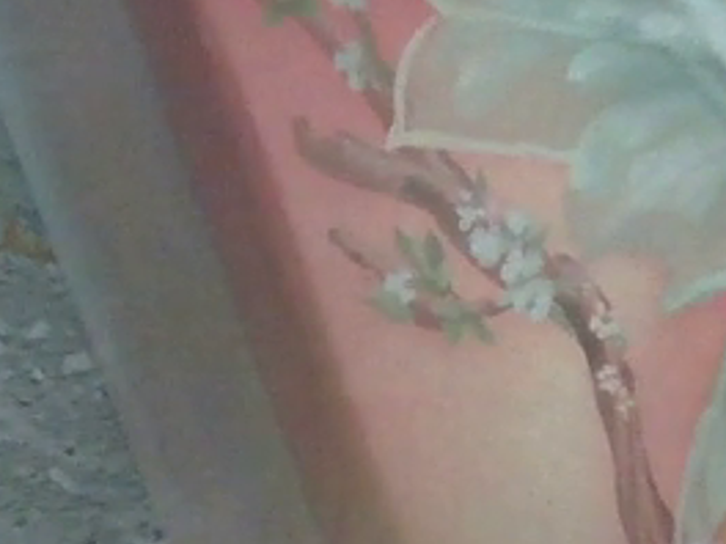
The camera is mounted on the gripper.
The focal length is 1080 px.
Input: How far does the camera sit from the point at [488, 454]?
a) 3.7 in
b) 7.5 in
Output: a
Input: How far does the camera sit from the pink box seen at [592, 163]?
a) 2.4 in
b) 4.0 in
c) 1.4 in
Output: b
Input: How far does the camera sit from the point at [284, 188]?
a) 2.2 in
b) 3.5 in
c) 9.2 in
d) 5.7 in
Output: b
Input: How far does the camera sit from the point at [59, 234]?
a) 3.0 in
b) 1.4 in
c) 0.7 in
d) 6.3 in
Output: d
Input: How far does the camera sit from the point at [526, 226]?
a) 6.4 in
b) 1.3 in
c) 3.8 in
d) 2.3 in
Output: c
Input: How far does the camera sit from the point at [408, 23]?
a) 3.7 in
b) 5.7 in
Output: a
